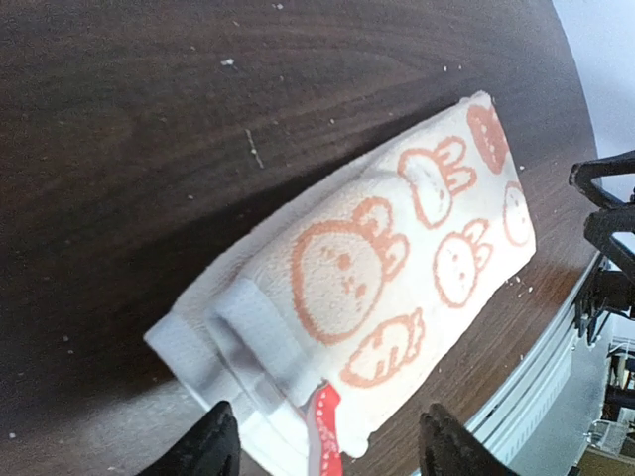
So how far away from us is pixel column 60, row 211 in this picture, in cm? Around 10.1 cm.
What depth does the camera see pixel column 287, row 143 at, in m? Around 0.150 m.
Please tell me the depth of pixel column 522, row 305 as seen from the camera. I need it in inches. Around 10.8 in.
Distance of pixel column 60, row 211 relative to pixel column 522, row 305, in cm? Around 34.3 cm.
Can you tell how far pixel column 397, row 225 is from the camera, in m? Around 0.149 m.
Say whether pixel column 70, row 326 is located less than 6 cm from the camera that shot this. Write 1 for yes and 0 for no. 0
